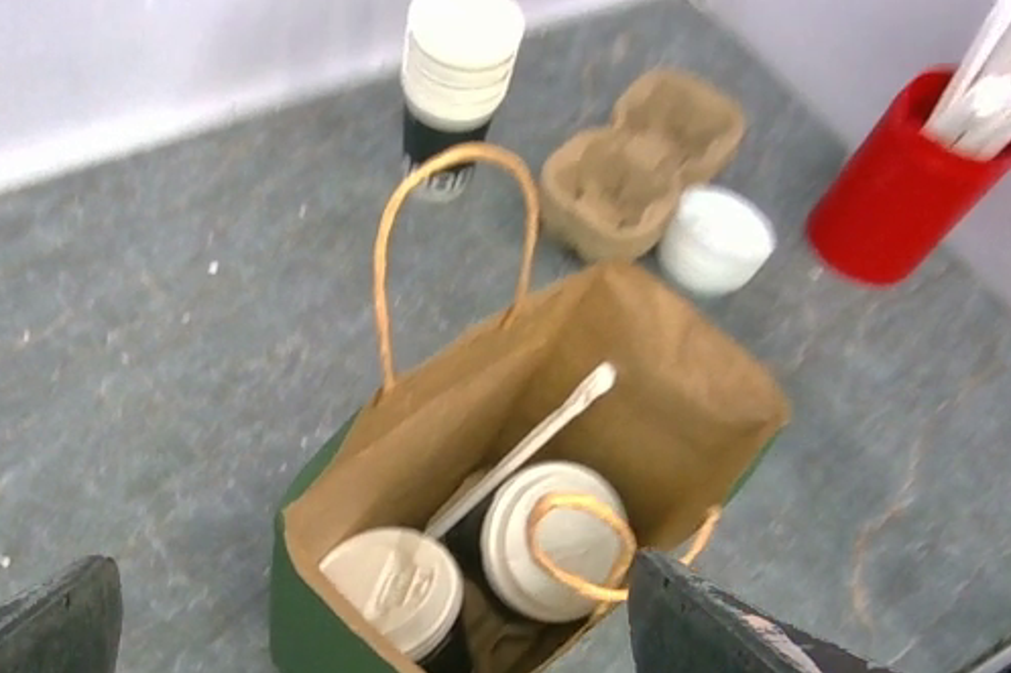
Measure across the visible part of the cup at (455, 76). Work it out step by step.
True size ≈ 8.3 cm
Opposite edges: (400, 70), (507, 83)
Size in the image = sqrt((507 - 400)^2 + (83 - 70)^2) = 108 px
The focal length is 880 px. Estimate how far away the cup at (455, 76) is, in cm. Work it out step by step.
Depth = focal length * true size / size in the image = 880 * 8.3 / 108 = 67.6 cm
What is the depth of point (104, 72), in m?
0.737
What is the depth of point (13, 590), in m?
0.592
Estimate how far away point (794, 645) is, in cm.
9.9
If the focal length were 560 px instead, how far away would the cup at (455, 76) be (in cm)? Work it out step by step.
Depth = focal length * true size / size in the image = 560 * 8.3 / 108 = 43.0 cm
